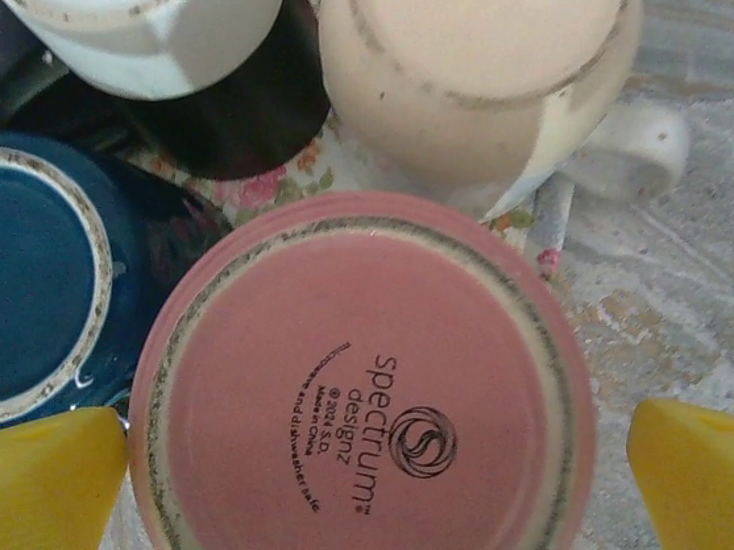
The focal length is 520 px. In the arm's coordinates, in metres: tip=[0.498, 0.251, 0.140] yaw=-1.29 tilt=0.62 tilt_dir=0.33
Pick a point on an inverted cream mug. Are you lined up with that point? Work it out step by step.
Inverted cream mug: pixel (476, 36)
Where the gripper would land if lowered vertically: (377, 429)
Offset right in the image ≈ 0.024 m
Offset up in the image ≈ 0.085 m
Image right, in the arm's axes = (cos(yaw), sin(yaw)) = (cos(-1.29), sin(-1.29)) = (0.277, -0.961)
Image up, in the arm's axes = (-sin(yaw), cos(yaw)) = (0.961, 0.277)
Move = offset right × image right + offset up × image up = 0.024 × (0.277, -0.961) + 0.085 × (0.961, 0.277) = (0.088, 0.000) m
Target = tip + move = (0.498, 0.251) + (0.088, 0.000) = (0.586, 0.251) m
Length of the move = √(0.088² + 0.000²) = 0.088 m
Lined up (within 0.02 m)? 0.088 ≥ 0.02, so no
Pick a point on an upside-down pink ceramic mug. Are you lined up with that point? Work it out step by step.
Upside-down pink ceramic mug: pixel (364, 392)
Where the gripper would land if lowered vertically: (377, 429)
Offset right in the image ≈ -0.002 m
Offset up in the image ≈ 0.008 m
Image right, in the arm's axes = (cos(yaw), sin(yaw)) = (cos(-1.29), sin(-1.29)) = (0.277, -0.961)
Image up, in the arm's axes = (-sin(yaw), cos(yaw)) = (0.961, 0.277)
Move = offset right × image right + offset up × image up = -0.002 × (0.277, -0.961) + 0.008 × (0.961, 0.277) = (0.007, 0.004) m
Target = tip + move = (0.498, 0.251) + (0.007, 0.004) = (0.505, 0.255) m
Length of the move = √(0.007² + 0.004²) = 0.008 m
Lined up (within 0.02 m)? 0.008 < 0.02, so yes
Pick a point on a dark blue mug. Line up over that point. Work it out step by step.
Dark blue mug: pixel (21, 286)
Where the gripper would land if lowered vertically: (377, 429)
Offset right in the image ≈ -0.090 m
Offset up in the image ≈ 0.030 m
Image right, in the arm's axes = (cos(yaw), sin(yaw)) = (cos(-1.29), sin(-1.29)) = (0.277, -0.961)
Image up, in the arm's axes = (-sin(yaw), cos(yaw)) = (0.961, 0.277)
Move = offset right × image right + offset up × image up = -0.090 × (0.277, -0.961) + 0.030 × (0.961, 0.277) = (0.004, 0.095) m
Target = tip + move = (0.498, 0.251) + (0.004, 0.095) = (0.502, 0.346) m
Length of the move = √(0.004² + 0.095²) = 0.095 m
Lined up before moving (within 0.02 m)? 0.095 ≥ 0.02, so no
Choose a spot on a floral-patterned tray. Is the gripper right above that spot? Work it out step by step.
Floral-patterned tray: pixel (265, 187)
Where the gripper would land if lowered vertically: (377, 429)
Offset right in the image ≈ -0.048 m
Offset up in the image ≈ 0.077 m
Image right, in the arm's axes = (cos(yaw), sin(yaw)) = (cos(-1.29), sin(-1.29)) = (0.277, -0.961)
Image up, in the arm's axes = (-sin(yaw), cos(yaw)) = (0.961, 0.277)
Move = offset right × image right + offset up × image up = -0.048 × (0.277, -0.961) + 0.077 × (0.961, 0.277) = (0.061, 0.067) m
Target = tip + move = (0.498, 0.251) + (0.061, 0.067) = (0.559, 0.318) m
Length of the move = √(0.061² + 0.067²) = 0.091 m
Lined up (within 0.02 m)? 0.091 ≥ 0.02, so no
